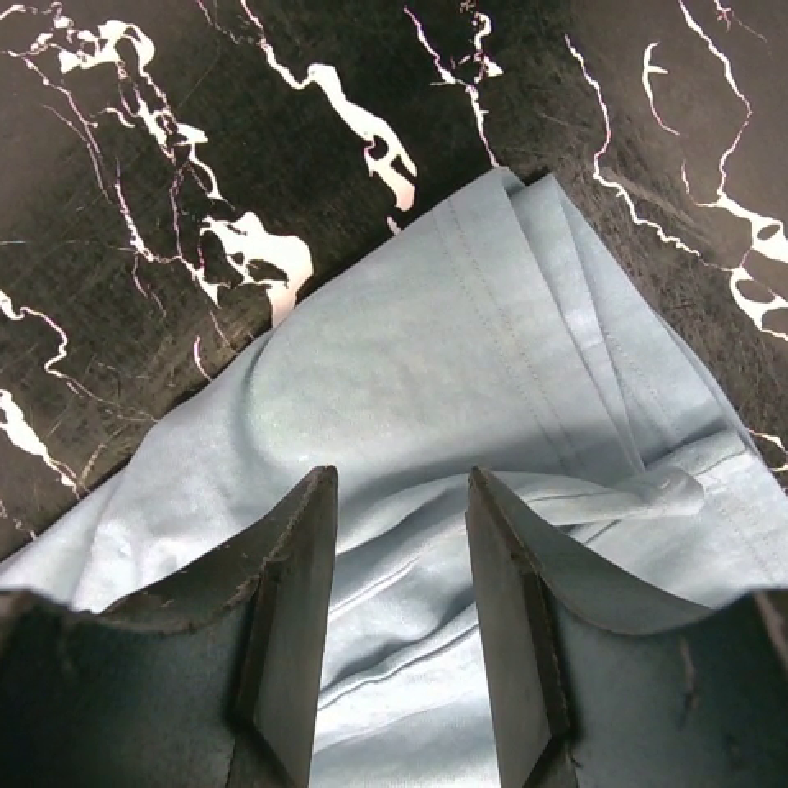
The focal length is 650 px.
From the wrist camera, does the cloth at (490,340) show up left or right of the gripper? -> That's right.
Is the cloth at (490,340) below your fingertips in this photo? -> No.
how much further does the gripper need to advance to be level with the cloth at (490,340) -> 0.075 m from the fingertips.
